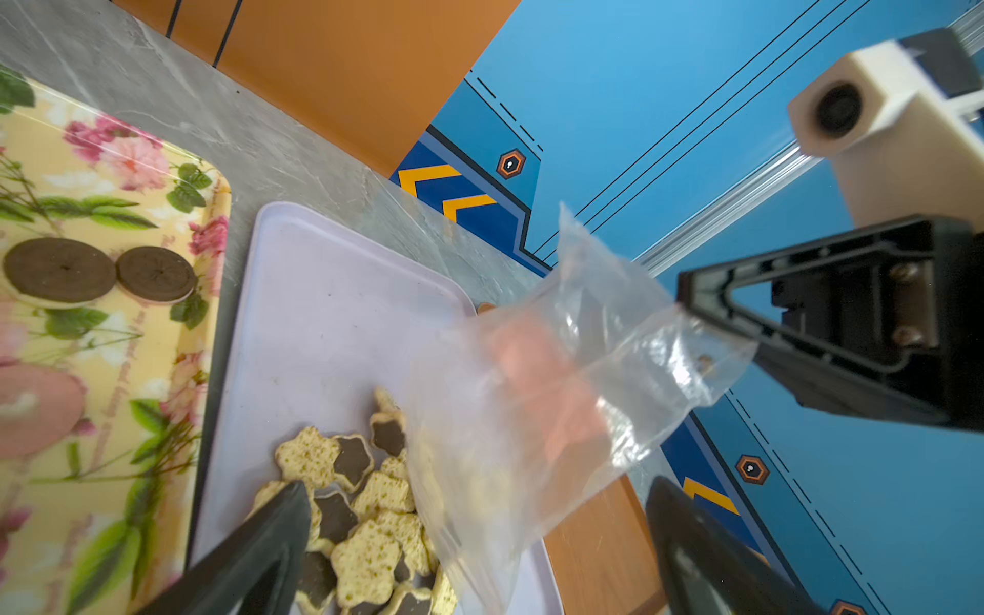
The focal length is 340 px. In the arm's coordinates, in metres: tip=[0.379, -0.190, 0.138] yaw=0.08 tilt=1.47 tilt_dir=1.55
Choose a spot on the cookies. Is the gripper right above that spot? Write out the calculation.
Cookies: at (368, 512)
Spot straight below the gripper: (280, 607)
Offset right in the picture ≈ 0.023 m
Offset up in the picture ≈ 0.040 m
Picture right, in the arm's axes = (cos(yaw), sin(yaw)) = (cos(0.08), sin(0.08)) = (0.997, 0.080)
Picture up, in the arm's axes = (-sin(yaw), cos(yaw)) = (-0.080, 0.997)
Move = offset right * picture right + offset up * picture up = 0.023 * (0.997, 0.080) + 0.040 * (-0.080, 0.997) = (0.020, 0.042) m
New position = tip + move = (0.379, -0.190) + (0.020, 0.042) = (0.399, -0.148) m
Length of the move = sqrt(0.020^2 + 0.042^2) = 0.047 m
Lined up (within 0.02 m)? 0.047 >= 0.02, so no
